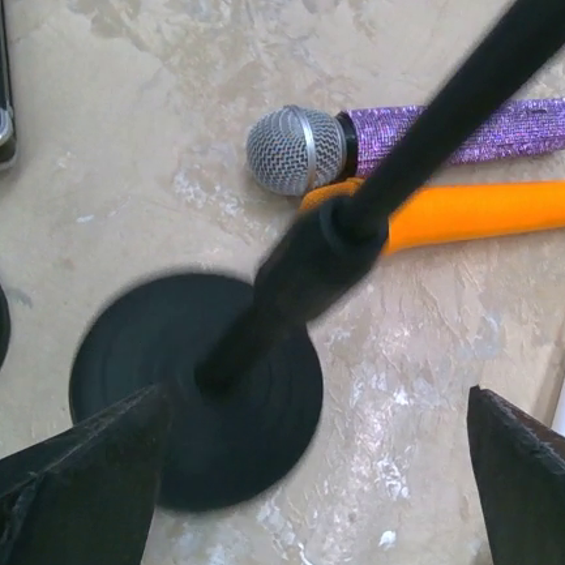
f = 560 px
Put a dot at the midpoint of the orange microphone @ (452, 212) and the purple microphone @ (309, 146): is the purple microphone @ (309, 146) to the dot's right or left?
left
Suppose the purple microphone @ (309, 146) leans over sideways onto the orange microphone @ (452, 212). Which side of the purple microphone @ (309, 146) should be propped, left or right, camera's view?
right
